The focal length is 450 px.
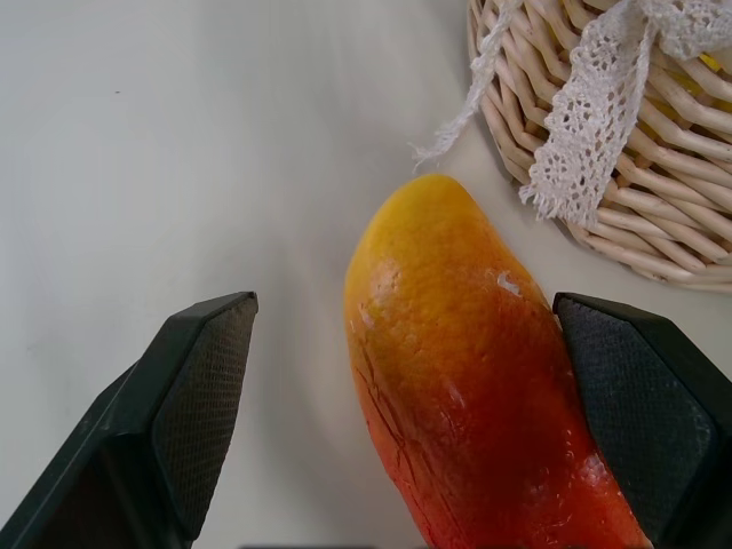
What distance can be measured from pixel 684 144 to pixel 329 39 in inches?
5.72

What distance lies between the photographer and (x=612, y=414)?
78 millimetres

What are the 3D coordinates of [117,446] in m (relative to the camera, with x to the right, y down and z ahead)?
(-0.032, 0.022, 0.057)

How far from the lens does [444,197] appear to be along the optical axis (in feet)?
0.354

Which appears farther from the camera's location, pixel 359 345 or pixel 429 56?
pixel 429 56

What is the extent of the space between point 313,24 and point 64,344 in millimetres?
163

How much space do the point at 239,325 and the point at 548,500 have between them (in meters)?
0.069

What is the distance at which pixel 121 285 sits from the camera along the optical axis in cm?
14.1

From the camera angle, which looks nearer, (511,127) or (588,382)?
(588,382)

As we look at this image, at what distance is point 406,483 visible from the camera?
0.095 metres

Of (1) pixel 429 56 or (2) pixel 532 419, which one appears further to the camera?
(1) pixel 429 56

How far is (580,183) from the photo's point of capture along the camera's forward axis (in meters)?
0.140

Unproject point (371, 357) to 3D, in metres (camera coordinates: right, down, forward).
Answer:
(0.001, 0.018, 0.099)

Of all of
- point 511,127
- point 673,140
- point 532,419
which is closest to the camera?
point 532,419

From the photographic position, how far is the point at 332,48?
0.194 meters

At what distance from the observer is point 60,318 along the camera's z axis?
136mm

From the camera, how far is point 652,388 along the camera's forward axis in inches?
2.71

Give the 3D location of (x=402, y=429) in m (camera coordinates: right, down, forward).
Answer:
(0.007, 0.032, 0.093)

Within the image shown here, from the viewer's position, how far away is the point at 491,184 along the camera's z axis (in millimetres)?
173

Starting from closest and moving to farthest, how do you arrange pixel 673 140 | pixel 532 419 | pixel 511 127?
pixel 532 419, pixel 673 140, pixel 511 127

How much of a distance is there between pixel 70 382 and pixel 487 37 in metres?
0.167

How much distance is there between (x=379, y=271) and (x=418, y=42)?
0.142 m
